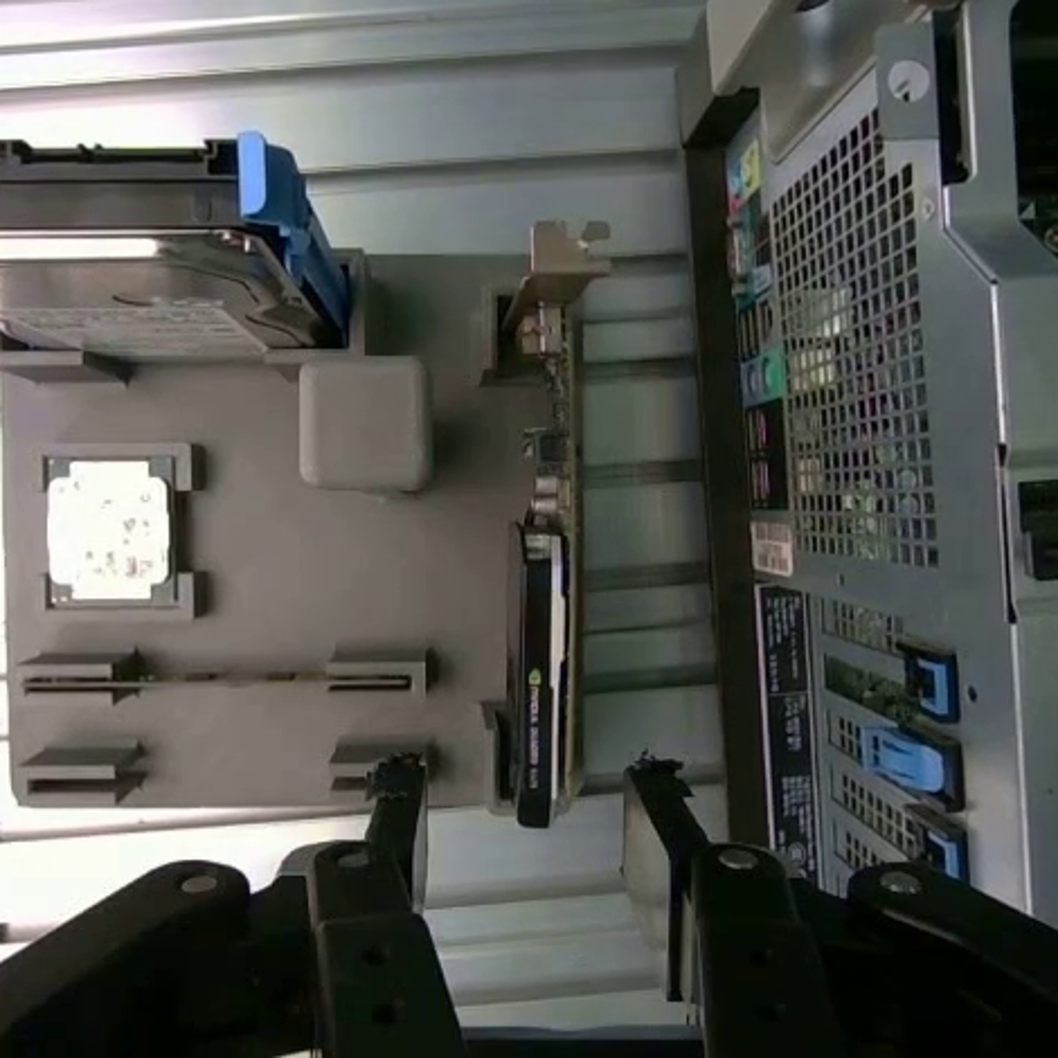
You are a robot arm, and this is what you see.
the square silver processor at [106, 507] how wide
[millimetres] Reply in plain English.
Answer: To fit around the square silver processor at [106, 507], the fingers should spread 45 millimetres.
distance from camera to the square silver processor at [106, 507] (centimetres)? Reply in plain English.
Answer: The depth of the square silver processor at [106, 507] is 31.7 centimetres.
